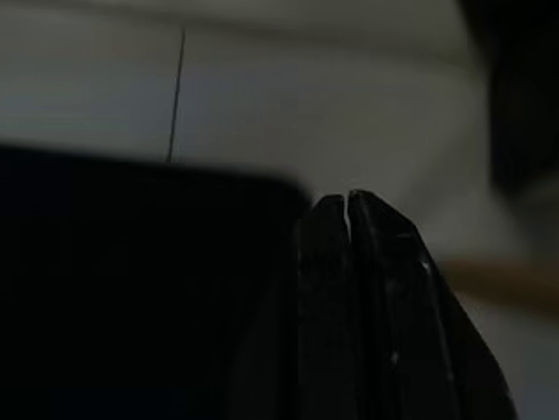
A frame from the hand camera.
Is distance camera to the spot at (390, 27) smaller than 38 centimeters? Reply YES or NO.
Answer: NO
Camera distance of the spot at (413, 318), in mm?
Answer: 79 millimeters
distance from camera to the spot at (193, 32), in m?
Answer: 0.792 meters
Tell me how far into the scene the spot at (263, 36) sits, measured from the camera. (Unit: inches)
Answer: 31.8 inches
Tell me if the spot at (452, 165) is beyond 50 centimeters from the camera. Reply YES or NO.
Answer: YES
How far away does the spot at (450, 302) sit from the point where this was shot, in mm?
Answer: 84 millimeters
